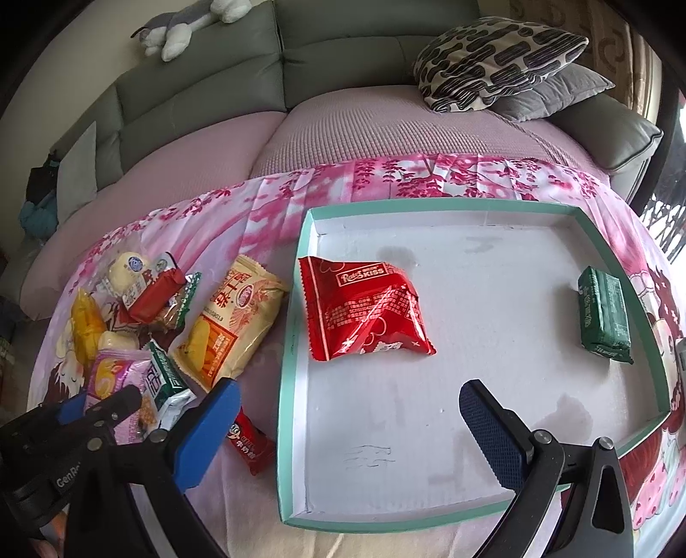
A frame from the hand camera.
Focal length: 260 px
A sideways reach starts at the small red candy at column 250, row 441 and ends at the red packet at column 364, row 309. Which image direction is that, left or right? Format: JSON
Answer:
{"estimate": "right"}
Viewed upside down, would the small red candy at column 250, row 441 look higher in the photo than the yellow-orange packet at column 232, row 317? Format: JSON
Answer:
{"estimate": "yes"}
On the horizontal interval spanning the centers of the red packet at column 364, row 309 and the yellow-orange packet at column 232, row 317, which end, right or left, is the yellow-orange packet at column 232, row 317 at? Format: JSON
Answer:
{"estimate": "left"}
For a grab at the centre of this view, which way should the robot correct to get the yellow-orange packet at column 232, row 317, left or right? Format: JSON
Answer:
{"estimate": "left"}
